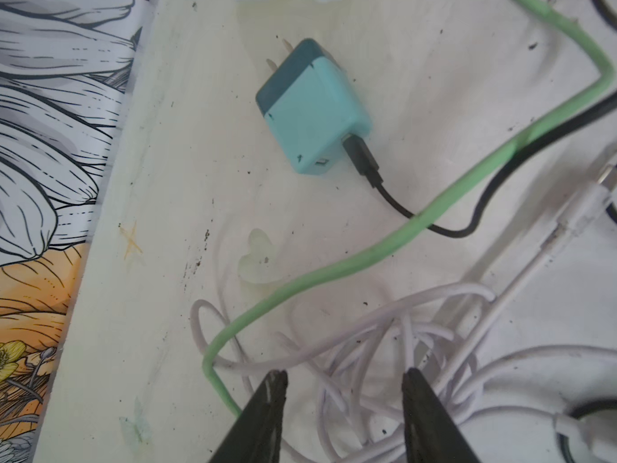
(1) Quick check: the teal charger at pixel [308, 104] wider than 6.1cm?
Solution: No.
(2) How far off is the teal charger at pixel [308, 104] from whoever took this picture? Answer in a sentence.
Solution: The image puts the teal charger at pixel [308, 104] at a depth of 13.6cm.
